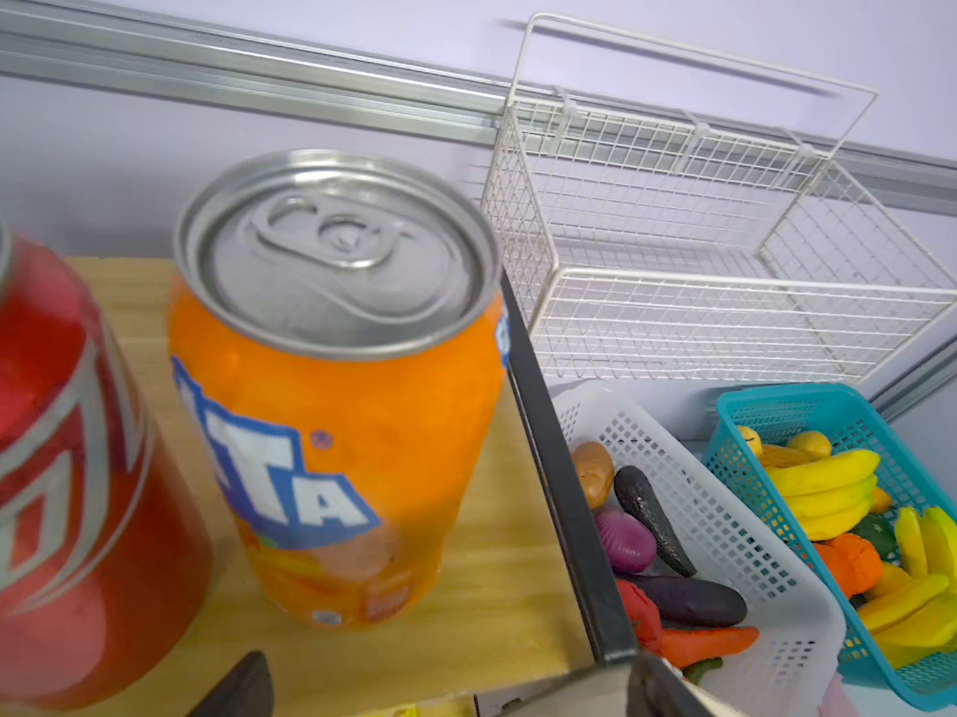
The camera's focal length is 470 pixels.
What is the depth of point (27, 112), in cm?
29.6
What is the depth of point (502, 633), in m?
0.162
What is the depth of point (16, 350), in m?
0.069
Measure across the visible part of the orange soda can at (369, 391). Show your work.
Physical span ≈ 5.5 cm
Edges: (174, 376), (496, 402)
Span in pixels = √((496 - 174)² + (402 - 376)²) = 323 px
